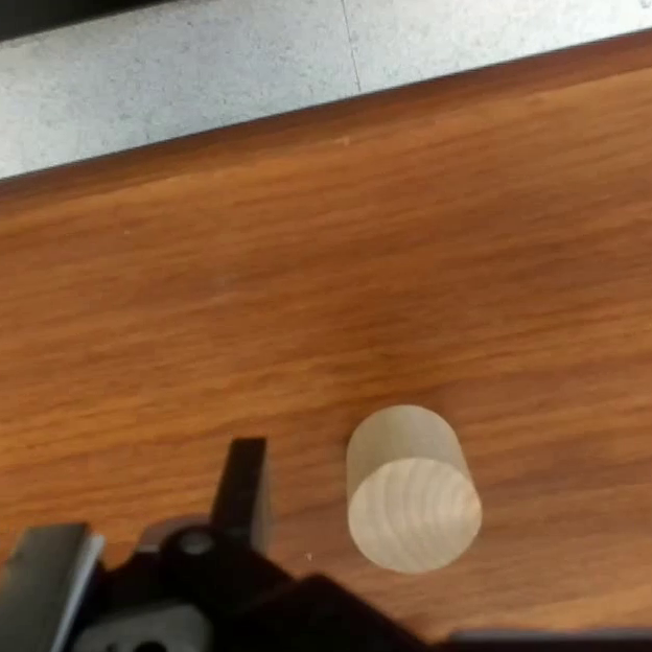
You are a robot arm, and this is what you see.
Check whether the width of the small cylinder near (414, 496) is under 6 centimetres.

Yes.

